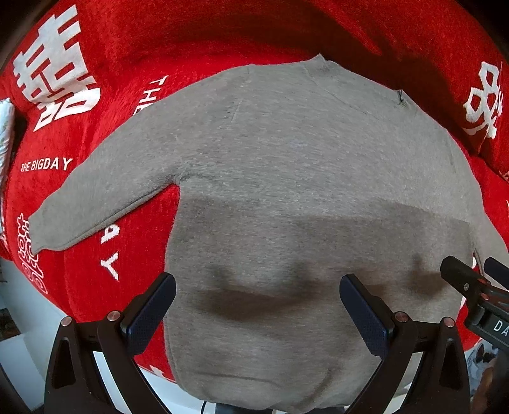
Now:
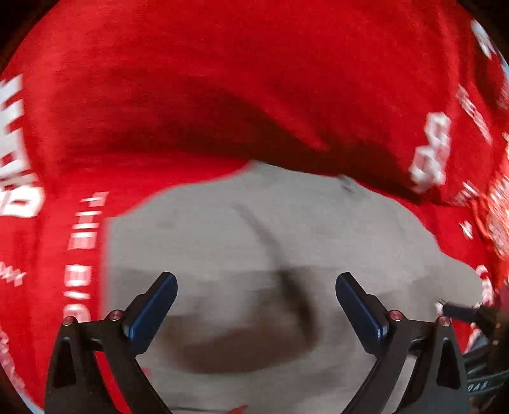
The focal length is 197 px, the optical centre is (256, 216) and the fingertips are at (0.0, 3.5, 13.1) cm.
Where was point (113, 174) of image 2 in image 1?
[178, 61]
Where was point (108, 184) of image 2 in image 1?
[172, 69]
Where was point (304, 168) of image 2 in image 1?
[361, 70]
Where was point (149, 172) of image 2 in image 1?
[215, 57]
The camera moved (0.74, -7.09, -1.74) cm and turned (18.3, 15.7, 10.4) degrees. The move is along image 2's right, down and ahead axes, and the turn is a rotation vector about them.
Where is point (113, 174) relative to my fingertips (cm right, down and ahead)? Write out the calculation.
In image 1: (178, 61)
Lens distortion: too large to triangulate
Depth ≈ 24.0 cm
Right of the camera ≈ -22.0 cm
Down from the camera ≈ -6.5 cm
Offset = (right, down, depth) - fingertips = (-22.0, -6.5, 24.0) - (0.0, 3.5, 13.1) = (-22.0, -10.0, 10.9) cm
Would the fingertips close on that exact spot? no
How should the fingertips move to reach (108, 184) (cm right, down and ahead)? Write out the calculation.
In image 1: (172, 69)
Lens distortion: too large to triangulate
Depth ≈ 23.2 cm
Right of the camera ≈ -22.4 cm
Down from the camera ≈ -4.9 cm
Offset = (right, down, depth) - fingertips = (-22.4, -4.9, 23.2) - (0.0, 3.5, 13.1) = (-22.4, -8.4, 10.1) cm
Would the fingertips close on that exact spot? no
